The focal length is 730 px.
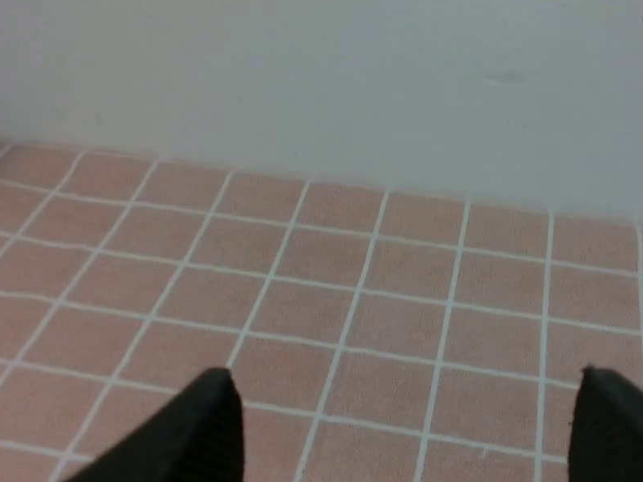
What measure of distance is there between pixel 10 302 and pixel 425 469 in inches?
10.77

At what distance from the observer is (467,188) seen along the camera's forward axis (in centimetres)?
52.1

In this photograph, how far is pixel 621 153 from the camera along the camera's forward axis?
46.8 cm

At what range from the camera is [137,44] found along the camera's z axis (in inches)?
20.19

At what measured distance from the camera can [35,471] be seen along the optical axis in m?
0.38

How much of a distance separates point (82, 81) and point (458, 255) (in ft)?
0.97

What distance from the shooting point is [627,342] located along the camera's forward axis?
0.42 meters

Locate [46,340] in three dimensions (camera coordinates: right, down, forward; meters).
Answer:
(-0.159, 0.058, 0.445)

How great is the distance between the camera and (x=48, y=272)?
1.604 feet

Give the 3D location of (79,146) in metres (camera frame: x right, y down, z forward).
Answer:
(-0.186, -0.073, 0.591)

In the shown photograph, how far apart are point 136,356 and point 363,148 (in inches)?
8.22

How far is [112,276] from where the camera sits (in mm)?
483

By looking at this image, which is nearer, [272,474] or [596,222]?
[272,474]

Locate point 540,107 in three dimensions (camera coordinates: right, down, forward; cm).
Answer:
(14.2, -8.6, 46.1)

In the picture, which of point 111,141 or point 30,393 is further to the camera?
point 111,141

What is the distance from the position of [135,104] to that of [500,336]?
31.1 centimetres

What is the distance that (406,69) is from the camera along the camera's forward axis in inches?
18.48

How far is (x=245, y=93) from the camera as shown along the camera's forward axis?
0.52 metres

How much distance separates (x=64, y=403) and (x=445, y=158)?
285 millimetres

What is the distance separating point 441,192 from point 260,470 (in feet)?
0.82
